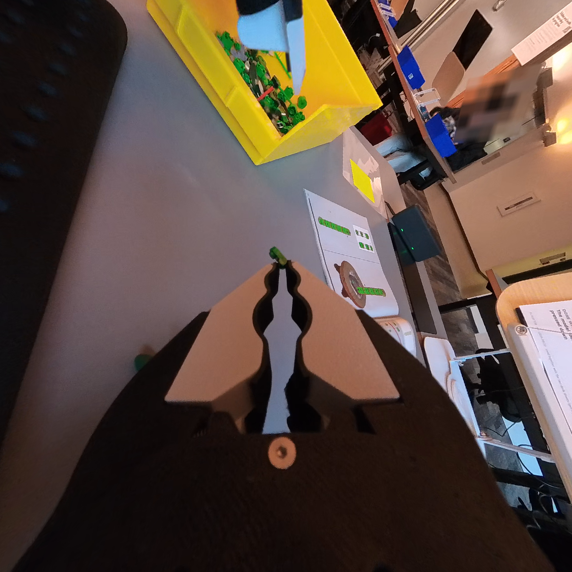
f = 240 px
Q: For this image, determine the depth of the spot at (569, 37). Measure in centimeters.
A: About 215.6 centimeters.
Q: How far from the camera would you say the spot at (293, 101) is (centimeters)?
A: About 41.3 centimeters.
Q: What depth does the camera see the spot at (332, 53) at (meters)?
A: About 0.399 meters.
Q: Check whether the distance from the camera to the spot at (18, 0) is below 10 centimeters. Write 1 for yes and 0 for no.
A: 0
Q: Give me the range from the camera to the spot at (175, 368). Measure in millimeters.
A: About 73 millimeters.
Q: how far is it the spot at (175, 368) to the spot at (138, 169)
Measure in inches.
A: About 7.2 inches.
